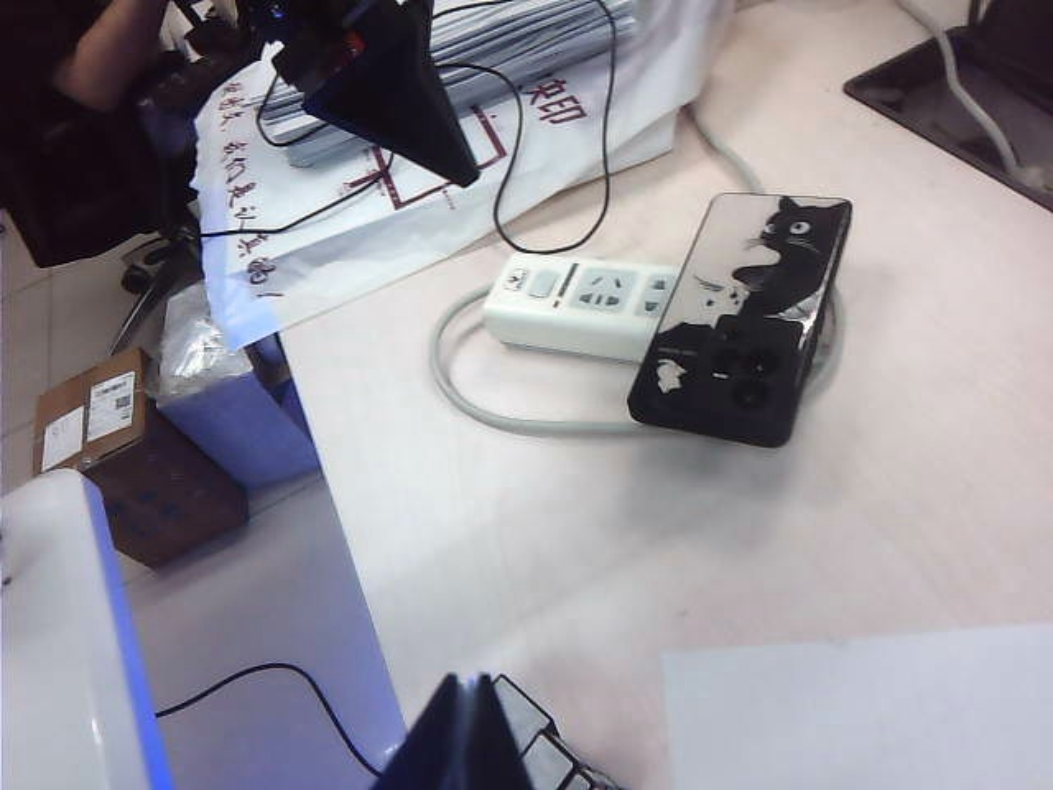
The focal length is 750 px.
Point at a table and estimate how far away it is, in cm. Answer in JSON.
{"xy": [922, 494], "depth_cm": 35.7}
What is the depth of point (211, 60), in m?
0.869
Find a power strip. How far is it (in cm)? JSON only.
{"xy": [578, 305], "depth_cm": 44.4}
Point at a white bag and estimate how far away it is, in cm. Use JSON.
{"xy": [395, 227], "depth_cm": 57.2}
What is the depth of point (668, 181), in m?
0.550
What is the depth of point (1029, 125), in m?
0.492
